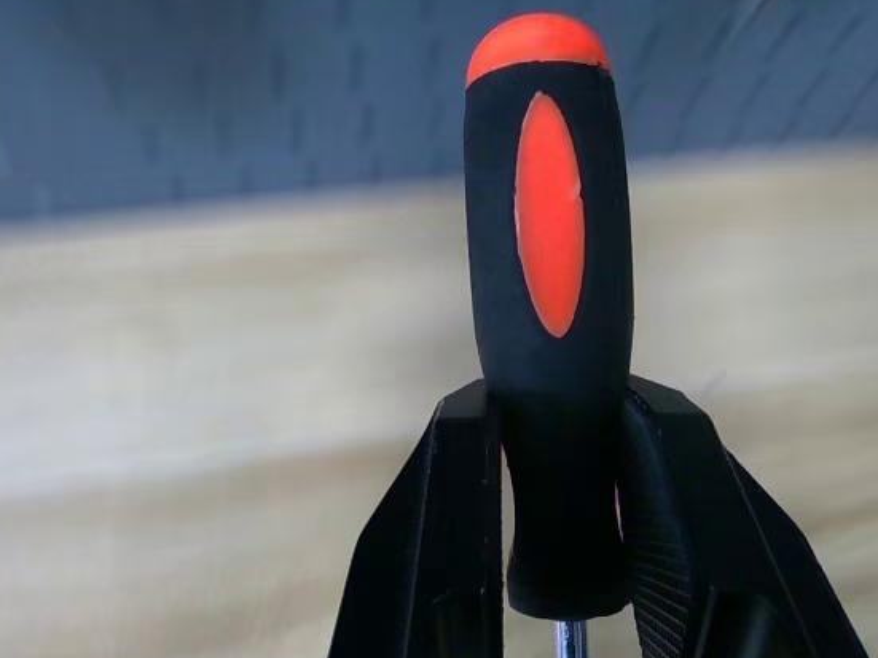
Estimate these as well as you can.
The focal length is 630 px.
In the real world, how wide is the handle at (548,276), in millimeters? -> 22 millimeters
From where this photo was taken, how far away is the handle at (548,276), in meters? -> 0.086 meters
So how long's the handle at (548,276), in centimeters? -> 8.8 centimeters
